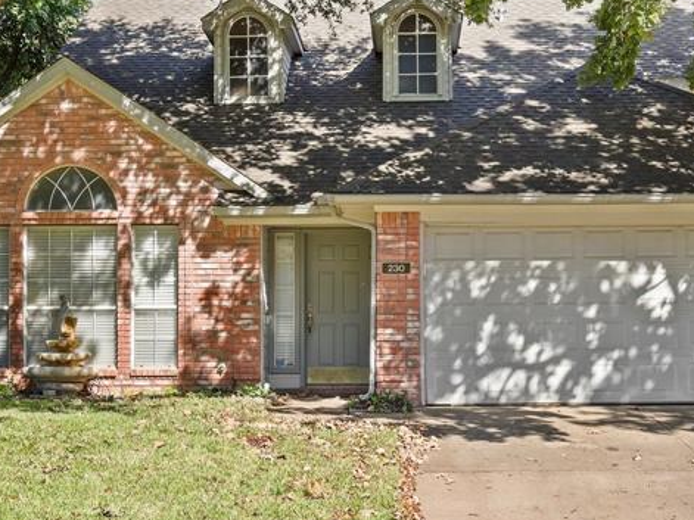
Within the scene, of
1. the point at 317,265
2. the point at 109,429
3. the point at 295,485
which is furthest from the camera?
the point at 317,265

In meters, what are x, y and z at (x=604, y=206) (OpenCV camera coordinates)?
(3.28, -0.67, 13.04)

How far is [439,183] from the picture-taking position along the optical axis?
13039 mm

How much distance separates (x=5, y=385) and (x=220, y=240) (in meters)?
3.57

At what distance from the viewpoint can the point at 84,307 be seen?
47.4 feet

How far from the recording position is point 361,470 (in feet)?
30.4

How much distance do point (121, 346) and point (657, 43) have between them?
1026 centimetres

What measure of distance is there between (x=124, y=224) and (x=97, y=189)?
0.63 metres

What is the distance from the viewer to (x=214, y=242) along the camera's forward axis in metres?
14.3

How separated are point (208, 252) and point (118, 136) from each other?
6.69 feet

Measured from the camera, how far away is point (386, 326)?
1310cm

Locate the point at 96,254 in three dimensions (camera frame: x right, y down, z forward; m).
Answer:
(-3.50, -0.07, 14.47)

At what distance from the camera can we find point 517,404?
13282 millimetres

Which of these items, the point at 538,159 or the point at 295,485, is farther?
the point at 538,159

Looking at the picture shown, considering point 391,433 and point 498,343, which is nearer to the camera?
point 391,433

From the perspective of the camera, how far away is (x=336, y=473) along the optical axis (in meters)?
9.03

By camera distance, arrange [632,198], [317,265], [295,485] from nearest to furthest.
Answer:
[295,485] < [632,198] < [317,265]

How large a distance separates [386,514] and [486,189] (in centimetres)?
583

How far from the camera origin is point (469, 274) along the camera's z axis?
529 inches

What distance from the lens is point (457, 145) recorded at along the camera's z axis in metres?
14.0

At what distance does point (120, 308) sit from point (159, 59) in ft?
18.3

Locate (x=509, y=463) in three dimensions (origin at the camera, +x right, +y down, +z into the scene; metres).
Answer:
(1.59, 2.00, 9.92)

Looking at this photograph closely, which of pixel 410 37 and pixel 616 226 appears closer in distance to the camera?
pixel 616 226
